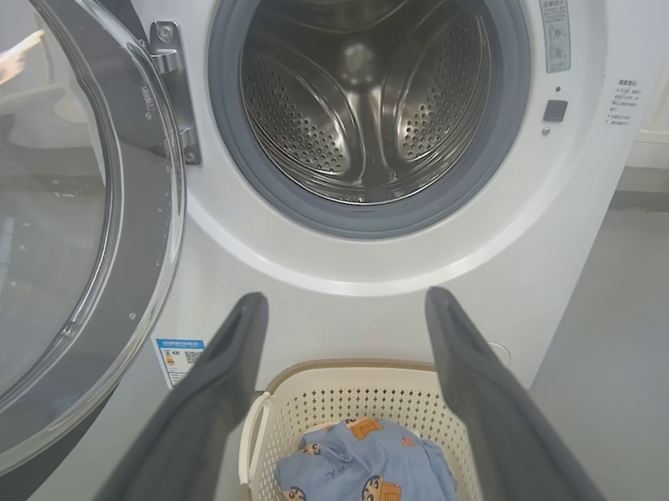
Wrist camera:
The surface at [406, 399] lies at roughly 55.1 centimeters from the camera.
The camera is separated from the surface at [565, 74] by 38.6 centimeters.
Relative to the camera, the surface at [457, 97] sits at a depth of 42.3 centimeters.
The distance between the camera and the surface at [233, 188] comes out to 45.3 centimeters.
